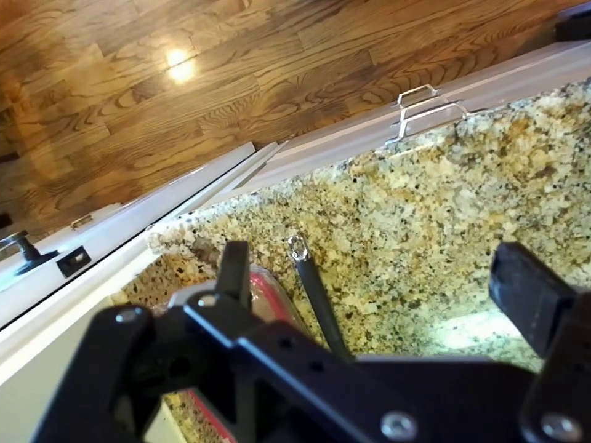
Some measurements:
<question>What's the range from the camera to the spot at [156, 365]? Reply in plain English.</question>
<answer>Approximately 11.1 cm.</answer>
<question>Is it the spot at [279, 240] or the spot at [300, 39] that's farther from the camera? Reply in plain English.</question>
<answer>The spot at [300, 39].</answer>
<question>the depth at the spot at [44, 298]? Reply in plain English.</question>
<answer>Maybe 57.3 cm.</answer>
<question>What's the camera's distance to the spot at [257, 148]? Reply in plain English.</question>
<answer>151.3 cm, roughly.</answer>
